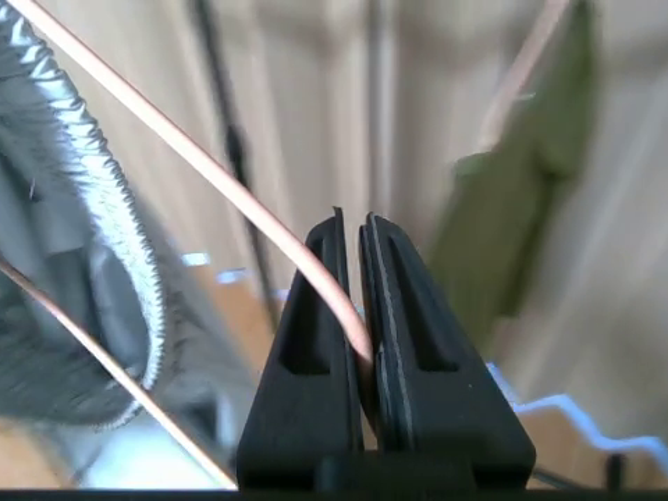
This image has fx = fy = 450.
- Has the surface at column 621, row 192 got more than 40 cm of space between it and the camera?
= Yes
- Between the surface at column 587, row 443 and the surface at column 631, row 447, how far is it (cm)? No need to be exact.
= 8
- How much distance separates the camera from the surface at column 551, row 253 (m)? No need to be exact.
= 0.79
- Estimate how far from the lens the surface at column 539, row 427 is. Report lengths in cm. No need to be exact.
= 108
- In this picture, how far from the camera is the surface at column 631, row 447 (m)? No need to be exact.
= 1.01
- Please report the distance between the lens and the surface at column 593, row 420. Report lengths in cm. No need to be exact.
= 108
